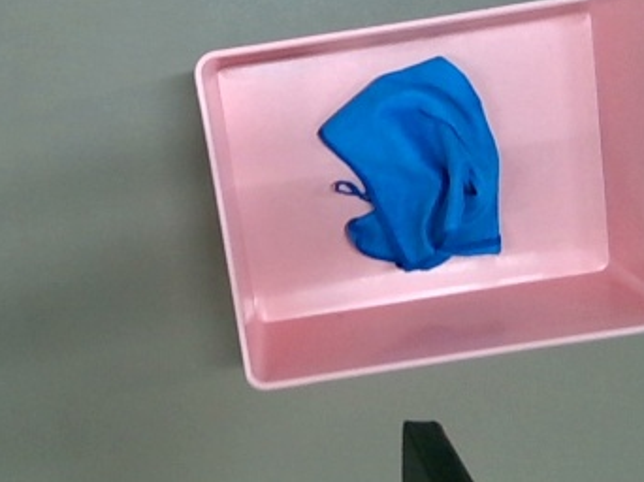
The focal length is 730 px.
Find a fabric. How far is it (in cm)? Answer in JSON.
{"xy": [413, 136], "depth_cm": 56.5}
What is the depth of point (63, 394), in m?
0.628
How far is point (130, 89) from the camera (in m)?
0.580
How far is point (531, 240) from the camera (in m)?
0.601
